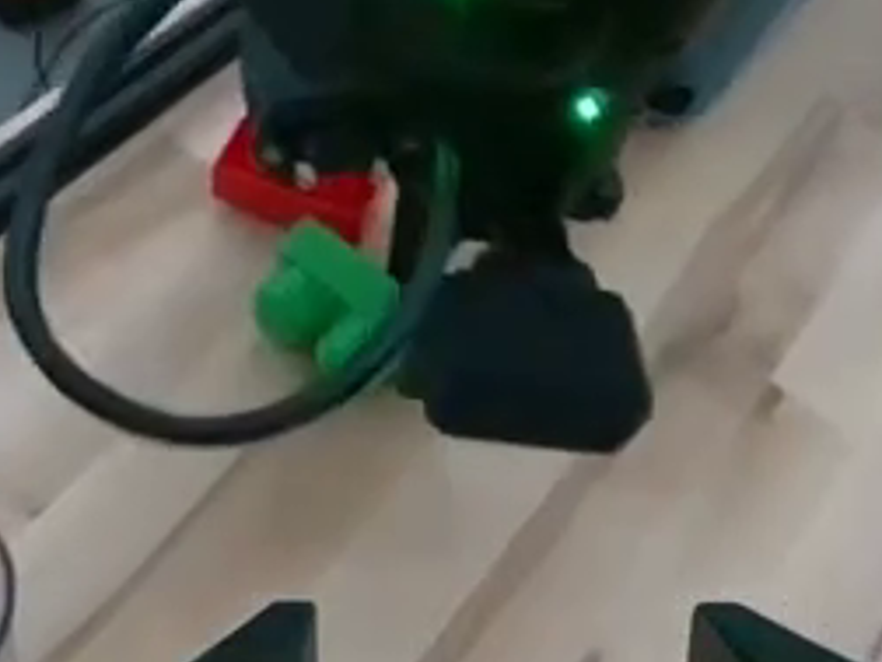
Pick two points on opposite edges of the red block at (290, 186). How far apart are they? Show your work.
True size ≈ 6.5 cm
Opposite edges: (222, 155), (365, 221)
Apparent size = √((365 − 222)² + (221 − 155)²) = 157 px
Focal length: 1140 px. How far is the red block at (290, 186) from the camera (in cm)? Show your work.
Distance = focal length × true size / apparent size = 1140 × 6.5 / 157 = 47.2 cm
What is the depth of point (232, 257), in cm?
45.7
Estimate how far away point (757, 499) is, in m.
0.44
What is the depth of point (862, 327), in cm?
49.1
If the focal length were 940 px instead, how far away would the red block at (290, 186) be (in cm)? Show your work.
Distance = focal length × true size / apparent size = 940 × 6.5 / 157 = 38.9 cm
